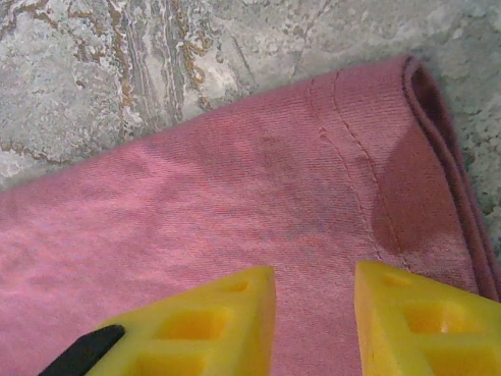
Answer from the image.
Check whether the cloth at (311, 177) sits less than 4 cm away from the jaw tips. (yes/no)
Answer: Yes
